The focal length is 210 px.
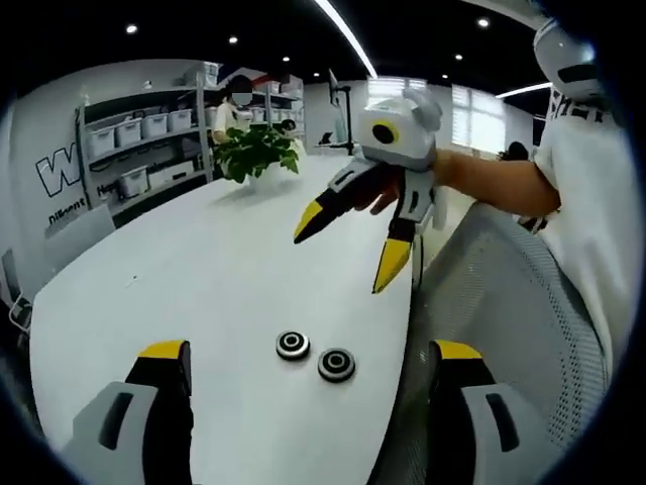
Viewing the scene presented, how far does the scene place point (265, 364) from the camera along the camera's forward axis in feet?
0.782

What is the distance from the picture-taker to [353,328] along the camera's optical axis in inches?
11.22

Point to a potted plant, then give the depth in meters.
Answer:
(257, 153), 0.763 meters

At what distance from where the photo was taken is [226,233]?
0.558 m

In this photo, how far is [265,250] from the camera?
1.570ft

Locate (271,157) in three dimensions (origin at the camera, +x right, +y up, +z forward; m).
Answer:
(-0.193, 0.358, 0.790)

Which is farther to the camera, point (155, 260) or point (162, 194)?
point (162, 194)

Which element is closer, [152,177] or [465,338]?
[465,338]

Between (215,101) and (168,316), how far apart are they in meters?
3.303

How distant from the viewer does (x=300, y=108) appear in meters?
3.989

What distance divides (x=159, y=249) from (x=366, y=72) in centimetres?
604.2

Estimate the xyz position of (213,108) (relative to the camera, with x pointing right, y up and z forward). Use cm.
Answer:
(-131.8, 172.0, 201.8)

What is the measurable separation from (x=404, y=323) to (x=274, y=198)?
0.666 m

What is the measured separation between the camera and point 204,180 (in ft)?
8.280

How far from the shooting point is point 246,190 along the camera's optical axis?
3.068 feet

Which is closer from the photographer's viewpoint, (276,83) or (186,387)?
(186,387)

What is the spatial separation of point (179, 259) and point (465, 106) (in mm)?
6295

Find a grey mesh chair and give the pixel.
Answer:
(504, 304)

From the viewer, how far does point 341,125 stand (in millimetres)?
1933
